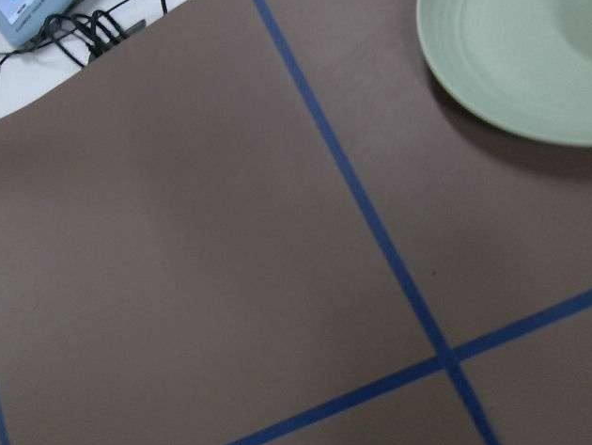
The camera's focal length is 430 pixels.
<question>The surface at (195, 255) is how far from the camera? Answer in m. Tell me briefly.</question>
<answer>Close to 0.377 m.</answer>
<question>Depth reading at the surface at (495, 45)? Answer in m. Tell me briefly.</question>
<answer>About 0.325 m.</answer>
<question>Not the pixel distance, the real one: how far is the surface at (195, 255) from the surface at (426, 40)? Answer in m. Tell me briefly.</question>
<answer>Looks like 0.251 m.</answer>
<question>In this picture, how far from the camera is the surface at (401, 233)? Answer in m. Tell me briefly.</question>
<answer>0.327 m from the camera.</answer>
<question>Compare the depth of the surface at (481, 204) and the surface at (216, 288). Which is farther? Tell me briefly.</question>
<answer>Farther: the surface at (216, 288)</answer>
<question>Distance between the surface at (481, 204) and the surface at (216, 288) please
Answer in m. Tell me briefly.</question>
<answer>About 0.218 m.</answer>
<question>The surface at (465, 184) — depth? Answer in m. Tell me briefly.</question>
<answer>Around 0.319 m.</answer>
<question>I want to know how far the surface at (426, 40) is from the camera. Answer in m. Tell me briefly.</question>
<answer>0.318 m or so.</answer>
